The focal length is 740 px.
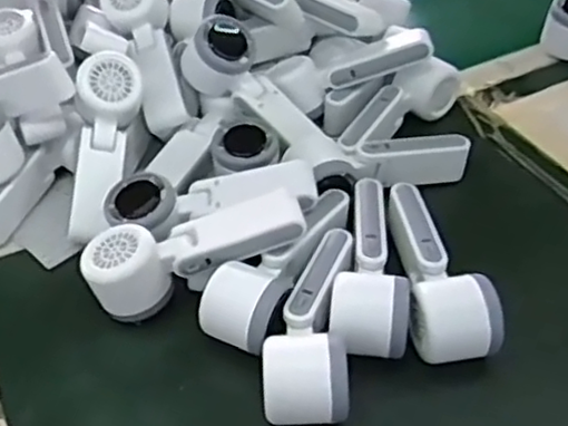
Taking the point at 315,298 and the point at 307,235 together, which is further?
the point at 307,235

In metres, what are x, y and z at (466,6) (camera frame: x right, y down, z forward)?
(0.257, -0.292, 1.057)

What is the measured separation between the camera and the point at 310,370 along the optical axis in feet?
1.563

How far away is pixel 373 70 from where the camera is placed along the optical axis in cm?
70.9

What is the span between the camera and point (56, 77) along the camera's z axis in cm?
62.0

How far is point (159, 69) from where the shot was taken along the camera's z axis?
0.700 metres

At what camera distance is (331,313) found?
52.1 cm

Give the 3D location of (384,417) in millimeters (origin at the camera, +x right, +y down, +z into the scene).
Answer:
(68, 139, 505)

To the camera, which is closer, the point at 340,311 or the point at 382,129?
the point at 340,311

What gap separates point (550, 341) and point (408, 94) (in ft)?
0.861

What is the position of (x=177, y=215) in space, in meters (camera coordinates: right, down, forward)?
(-0.085, 0.002, 0.591)

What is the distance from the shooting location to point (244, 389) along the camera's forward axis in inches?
21.04

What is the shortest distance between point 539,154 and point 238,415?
15.66 inches

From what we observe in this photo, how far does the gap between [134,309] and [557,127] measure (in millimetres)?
455

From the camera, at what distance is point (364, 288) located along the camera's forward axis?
0.527m

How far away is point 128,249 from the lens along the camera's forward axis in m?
0.542

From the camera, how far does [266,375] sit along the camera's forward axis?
1.575 feet

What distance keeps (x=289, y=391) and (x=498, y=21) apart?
74.2cm

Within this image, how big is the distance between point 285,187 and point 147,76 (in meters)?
0.212

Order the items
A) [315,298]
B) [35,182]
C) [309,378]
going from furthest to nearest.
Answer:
1. [35,182]
2. [315,298]
3. [309,378]

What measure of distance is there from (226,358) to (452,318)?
170mm

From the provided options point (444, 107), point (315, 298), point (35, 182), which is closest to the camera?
point (315, 298)

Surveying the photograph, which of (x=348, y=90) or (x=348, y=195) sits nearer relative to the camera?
(x=348, y=195)
